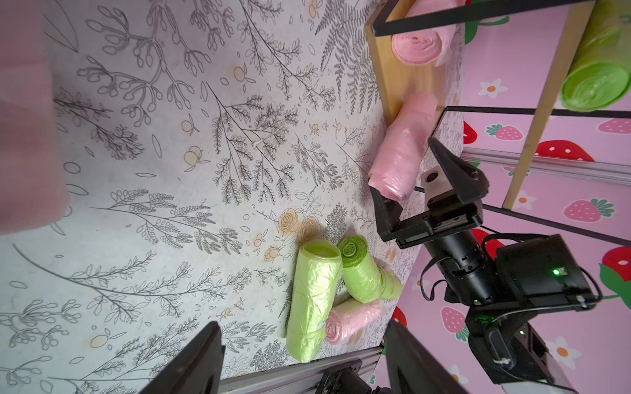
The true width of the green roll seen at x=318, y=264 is 4.9 cm.
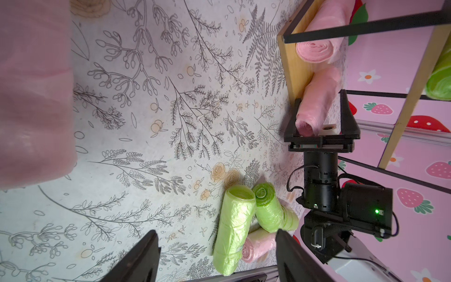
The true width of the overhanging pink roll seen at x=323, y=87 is 5.2 cm.
